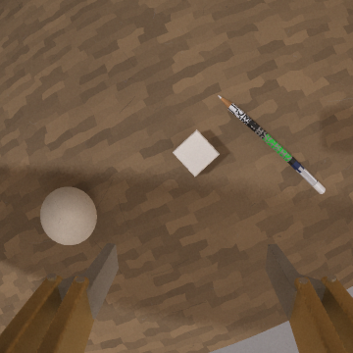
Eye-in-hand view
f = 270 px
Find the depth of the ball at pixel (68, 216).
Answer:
About 22.5cm.
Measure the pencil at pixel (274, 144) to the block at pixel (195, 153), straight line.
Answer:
About 7.8cm.
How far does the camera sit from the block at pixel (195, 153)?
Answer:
About 23.4cm.
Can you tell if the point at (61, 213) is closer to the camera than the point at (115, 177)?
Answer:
Yes.
